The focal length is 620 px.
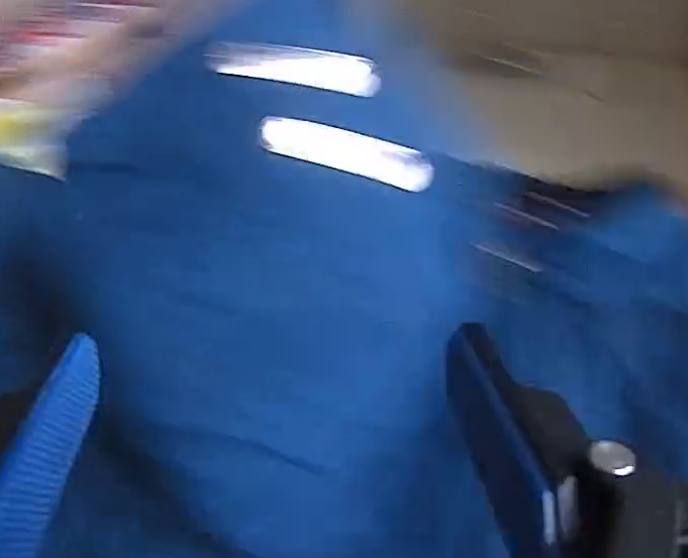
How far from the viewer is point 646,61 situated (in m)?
0.924

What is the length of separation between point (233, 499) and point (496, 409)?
14.6 cm

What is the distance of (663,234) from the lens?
1.065 ft

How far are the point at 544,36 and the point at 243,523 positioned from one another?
0.969 metres

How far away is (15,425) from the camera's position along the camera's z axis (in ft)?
0.272

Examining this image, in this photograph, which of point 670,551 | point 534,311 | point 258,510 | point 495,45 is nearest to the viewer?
point 670,551

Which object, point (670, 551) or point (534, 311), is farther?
point (534, 311)

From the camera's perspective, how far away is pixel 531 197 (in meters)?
0.356

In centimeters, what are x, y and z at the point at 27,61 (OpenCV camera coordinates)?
(-46.7, -31.5, 79.7)

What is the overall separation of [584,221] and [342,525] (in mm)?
214

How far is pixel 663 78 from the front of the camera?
87.1 cm

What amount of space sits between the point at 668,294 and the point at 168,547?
0.263 metres

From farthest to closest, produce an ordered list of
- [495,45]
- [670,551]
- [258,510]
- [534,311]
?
1. [495,45]
2. [534,311]
3. [258,510]
4. [670,551]

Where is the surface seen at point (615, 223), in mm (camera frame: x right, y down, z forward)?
(154, -27, 329)

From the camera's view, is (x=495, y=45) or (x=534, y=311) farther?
(x=495, y=45)

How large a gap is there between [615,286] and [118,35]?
0.857 meters

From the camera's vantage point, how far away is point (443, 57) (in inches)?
38.41

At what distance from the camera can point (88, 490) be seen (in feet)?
0.772

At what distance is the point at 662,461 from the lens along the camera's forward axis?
0.747ft

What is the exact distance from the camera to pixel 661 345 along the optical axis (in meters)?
0.274

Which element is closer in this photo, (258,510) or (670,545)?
(670,545)

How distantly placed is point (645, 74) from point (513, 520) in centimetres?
98.8

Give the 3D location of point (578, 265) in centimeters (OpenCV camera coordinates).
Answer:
(12.4, -0.4, 31.5)
